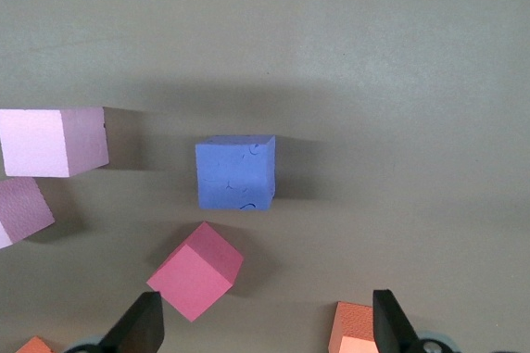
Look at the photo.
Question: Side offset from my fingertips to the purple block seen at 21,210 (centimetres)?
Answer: 25.9 centimeters to the left.

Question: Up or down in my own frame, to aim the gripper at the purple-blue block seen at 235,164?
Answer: Up.

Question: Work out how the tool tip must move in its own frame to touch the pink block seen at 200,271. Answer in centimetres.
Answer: 7.2 centimeters to the left, then 5.7 centimeters down, then 16.3 centimeters forward.

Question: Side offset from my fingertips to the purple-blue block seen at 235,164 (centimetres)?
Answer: 3.6 centimeters to the left.

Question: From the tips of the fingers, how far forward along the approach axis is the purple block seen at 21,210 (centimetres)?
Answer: 19.5 centimeters.

